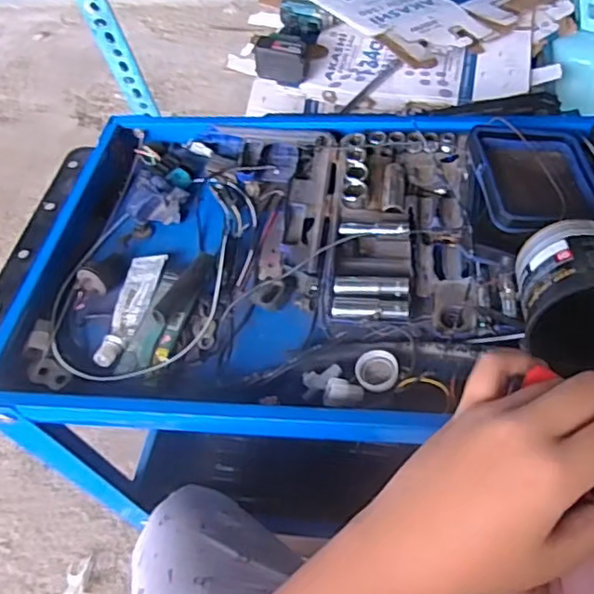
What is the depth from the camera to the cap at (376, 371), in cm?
49.1
